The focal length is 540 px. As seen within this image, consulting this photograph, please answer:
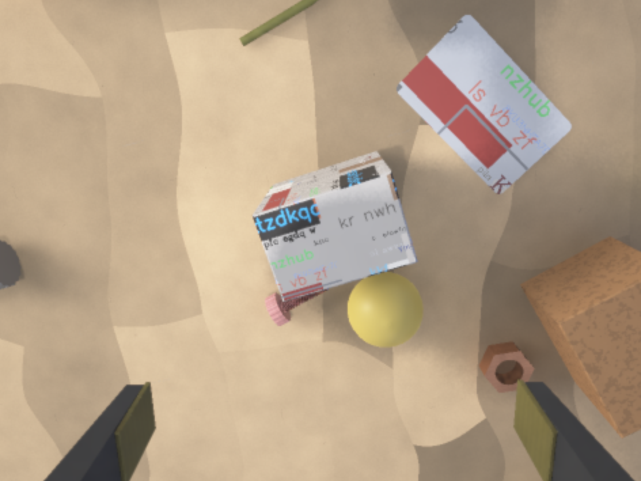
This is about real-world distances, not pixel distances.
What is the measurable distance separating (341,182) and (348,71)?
0.089 m

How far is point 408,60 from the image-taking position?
0.297 meters

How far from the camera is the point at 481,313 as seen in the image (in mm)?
333

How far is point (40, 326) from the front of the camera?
34.4 cm

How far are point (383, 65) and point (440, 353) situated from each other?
176mm

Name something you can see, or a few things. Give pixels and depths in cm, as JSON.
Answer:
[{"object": "ball", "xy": [385, 310], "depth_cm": 29.0}, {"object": "bolt", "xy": [284, 309], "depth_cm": 32.2}, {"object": "card", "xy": [484, 105], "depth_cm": 30.1}, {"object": "nut", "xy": [500, 356], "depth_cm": 32.6}, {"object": "box", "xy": [333, 227], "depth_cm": 23.4}]

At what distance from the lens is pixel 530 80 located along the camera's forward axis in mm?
297

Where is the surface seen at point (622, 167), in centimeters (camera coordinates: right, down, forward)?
(17.0, -4.1, 30.9)

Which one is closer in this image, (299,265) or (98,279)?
(299,265)

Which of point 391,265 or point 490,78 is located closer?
point 391,265

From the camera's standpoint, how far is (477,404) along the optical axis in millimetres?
349

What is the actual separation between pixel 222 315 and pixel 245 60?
0.153m

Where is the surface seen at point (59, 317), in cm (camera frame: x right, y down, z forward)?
(-16.6, 4.9, 34.2)

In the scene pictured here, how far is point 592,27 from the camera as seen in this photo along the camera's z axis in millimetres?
290

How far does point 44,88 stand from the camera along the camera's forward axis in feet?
1.002

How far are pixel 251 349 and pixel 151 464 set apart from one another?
0.112 m

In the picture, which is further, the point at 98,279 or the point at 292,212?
the point at 98,279

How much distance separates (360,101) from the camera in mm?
303
